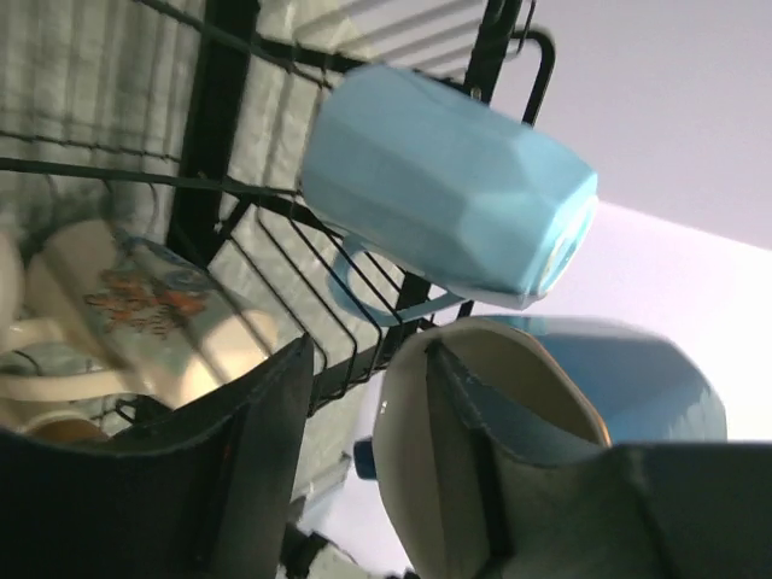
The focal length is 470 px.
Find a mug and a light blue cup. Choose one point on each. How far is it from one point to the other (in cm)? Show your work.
Mug: at (111, 294), depth ≈ 27.4 cm
Light blue cup: at (430, 181), depth ≈ 18.5 cm
Gap across the image ≈ 18.3 cm
Depth gap = 27.4 - 18.5 = 8.9 cm
Distance = √(gap across the image² + depth gap²) = √(18.3² + 8.9²) = 20.3 cm
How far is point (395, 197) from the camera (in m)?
0.195
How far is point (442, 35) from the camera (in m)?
0.478
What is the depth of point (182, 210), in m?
0.364
